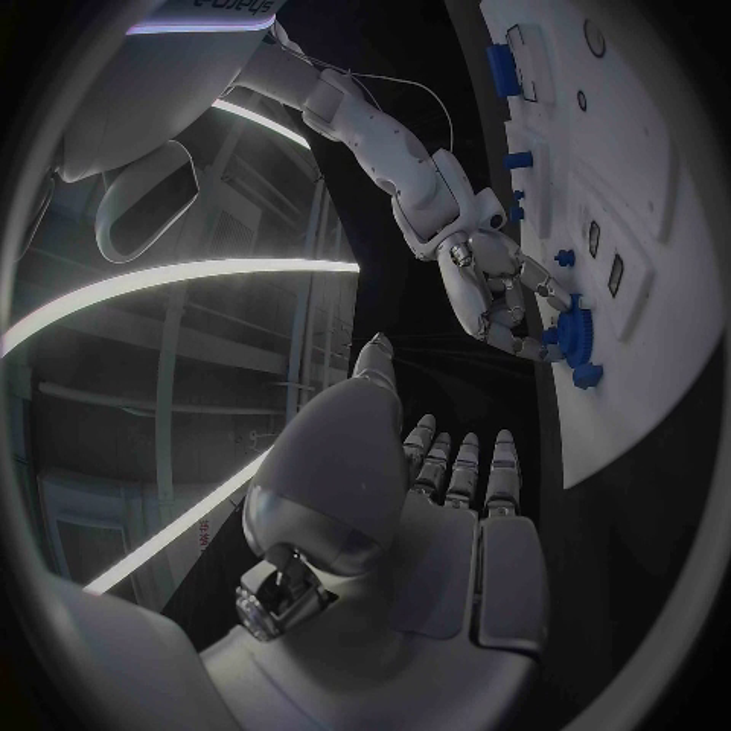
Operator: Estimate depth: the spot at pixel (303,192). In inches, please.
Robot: 94 inches
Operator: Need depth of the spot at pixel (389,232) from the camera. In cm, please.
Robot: 135 centimeters
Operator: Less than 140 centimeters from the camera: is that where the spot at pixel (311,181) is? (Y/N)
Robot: N
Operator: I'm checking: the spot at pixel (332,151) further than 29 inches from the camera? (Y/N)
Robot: Y
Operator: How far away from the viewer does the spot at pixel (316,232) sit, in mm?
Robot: 2520 millimeters
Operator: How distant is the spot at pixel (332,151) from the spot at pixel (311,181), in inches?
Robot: 71 inches
